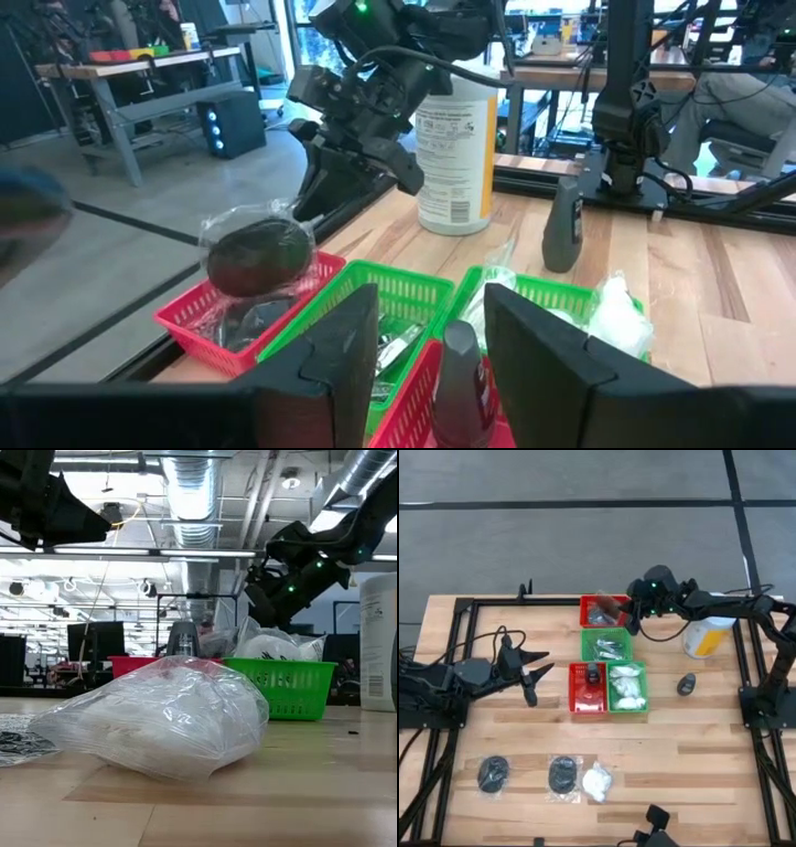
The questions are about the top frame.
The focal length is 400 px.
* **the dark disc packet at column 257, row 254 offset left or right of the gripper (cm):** left 14
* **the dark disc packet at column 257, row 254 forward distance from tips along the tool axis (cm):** 24
